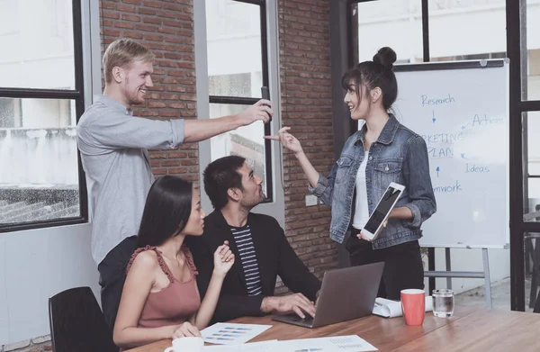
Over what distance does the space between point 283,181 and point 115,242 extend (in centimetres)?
313

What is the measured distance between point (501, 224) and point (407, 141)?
1.59m

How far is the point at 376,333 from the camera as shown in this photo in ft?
7.54

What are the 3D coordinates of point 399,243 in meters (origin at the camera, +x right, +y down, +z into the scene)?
(0.55, 0.29, 3.19)

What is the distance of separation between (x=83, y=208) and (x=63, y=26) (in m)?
1.09

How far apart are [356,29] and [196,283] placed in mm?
4031

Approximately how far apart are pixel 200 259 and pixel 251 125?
3054 millimetres

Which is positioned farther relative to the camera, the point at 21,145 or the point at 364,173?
the point at 21,145

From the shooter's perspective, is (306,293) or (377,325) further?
(306,293)

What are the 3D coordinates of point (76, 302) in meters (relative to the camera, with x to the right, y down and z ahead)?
(-0.62, 0.40, 2.40)

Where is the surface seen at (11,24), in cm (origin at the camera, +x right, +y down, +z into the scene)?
(-145, -85, 421)

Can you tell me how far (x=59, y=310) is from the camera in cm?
229

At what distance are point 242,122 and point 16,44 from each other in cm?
191

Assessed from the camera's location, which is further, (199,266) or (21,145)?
(21,145)

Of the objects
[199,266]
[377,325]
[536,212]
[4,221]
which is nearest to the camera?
[377,325]

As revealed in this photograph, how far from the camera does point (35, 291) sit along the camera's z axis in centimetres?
421

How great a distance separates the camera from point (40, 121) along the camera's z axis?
4.35m

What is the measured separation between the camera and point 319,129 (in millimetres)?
6371

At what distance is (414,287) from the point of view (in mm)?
3176

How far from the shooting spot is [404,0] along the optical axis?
19.6 feet

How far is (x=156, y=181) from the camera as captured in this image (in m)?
2.65

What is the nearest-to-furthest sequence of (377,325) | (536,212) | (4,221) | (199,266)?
1. (377,325)
2. (199,266)
3. (4,221)
4. (536,212)

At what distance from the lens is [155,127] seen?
2.95 metres
